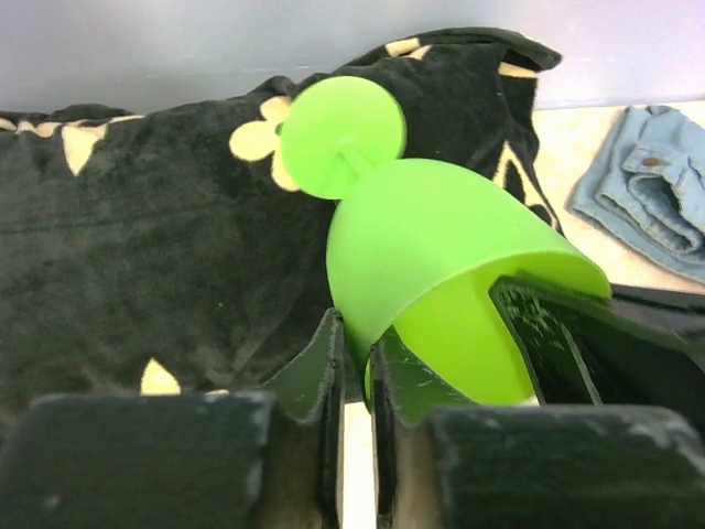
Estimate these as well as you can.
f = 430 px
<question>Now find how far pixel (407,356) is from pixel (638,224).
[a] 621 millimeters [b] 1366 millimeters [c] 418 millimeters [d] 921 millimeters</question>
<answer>[a]</answer>
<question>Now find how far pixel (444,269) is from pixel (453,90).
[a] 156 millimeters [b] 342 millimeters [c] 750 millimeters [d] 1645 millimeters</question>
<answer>[b]</answer>
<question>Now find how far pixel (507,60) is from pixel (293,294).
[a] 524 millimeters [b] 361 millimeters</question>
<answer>[b]</answer>
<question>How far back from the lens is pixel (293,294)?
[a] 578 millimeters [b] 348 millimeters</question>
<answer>[b]</answer>
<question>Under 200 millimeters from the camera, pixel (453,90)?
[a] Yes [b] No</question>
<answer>[b]</answer>
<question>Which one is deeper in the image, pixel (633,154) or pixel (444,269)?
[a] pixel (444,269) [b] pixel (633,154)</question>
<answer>[b]</answer>
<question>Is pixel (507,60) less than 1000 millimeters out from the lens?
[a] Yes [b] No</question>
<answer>[a]</answer>
